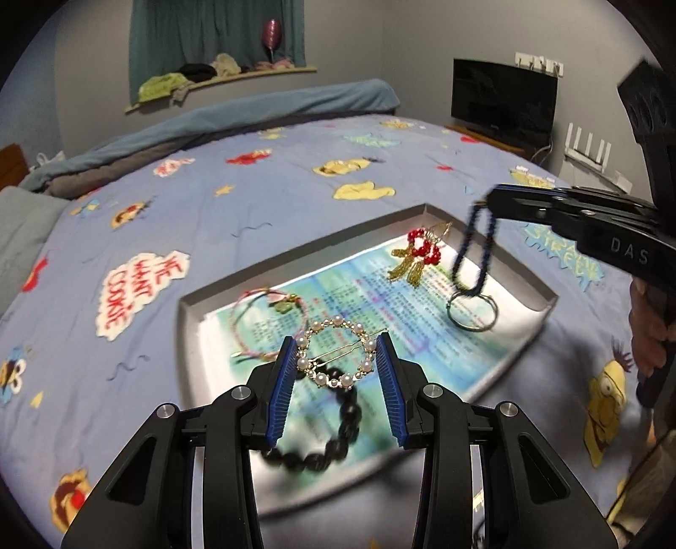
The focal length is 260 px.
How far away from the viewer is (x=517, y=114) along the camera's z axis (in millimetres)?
954

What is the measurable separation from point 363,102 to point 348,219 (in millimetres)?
967

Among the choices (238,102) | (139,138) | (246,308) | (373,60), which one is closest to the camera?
(246,308)

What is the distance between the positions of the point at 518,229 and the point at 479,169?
25.8 cm

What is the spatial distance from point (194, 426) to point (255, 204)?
1.241ft

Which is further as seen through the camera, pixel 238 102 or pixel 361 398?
pixel 238 102

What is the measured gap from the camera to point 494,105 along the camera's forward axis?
1.05 m

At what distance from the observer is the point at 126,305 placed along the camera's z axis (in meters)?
0.23

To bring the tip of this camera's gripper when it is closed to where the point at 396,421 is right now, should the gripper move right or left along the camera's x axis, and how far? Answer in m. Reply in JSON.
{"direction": "right", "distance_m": 0.019}

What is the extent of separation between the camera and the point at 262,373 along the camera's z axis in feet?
0.29

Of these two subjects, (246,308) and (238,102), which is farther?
(238,102)

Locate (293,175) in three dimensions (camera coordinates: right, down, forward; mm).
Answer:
(-86, -201, 474)

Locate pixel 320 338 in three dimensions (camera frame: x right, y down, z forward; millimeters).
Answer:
(-15, 48, 207)

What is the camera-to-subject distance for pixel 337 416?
15.7 cm

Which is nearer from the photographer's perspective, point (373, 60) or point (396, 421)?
point (396, 421)

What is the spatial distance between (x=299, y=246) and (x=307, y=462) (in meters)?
0.18

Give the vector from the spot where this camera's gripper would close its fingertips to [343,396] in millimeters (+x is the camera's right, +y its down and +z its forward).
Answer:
(4, 45, 34)

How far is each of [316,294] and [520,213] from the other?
183 millimetres

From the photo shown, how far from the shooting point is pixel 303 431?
0.15m

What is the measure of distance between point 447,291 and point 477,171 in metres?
0.41

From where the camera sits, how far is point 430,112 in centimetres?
162.1

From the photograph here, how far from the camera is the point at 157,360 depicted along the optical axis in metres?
0.19

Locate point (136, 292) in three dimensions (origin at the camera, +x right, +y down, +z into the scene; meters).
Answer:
(-0.250, 0.017, 0.251)

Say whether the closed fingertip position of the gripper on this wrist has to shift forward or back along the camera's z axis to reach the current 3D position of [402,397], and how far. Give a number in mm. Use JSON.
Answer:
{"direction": "back", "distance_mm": 56}

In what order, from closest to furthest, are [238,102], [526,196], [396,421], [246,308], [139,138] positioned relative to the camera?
1. [396,421]
2. [526,196]
3. [246,308]
4. [139,138]
5. [238,102]

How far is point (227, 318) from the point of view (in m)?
0.23

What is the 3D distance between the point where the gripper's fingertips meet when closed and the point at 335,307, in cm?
10.0
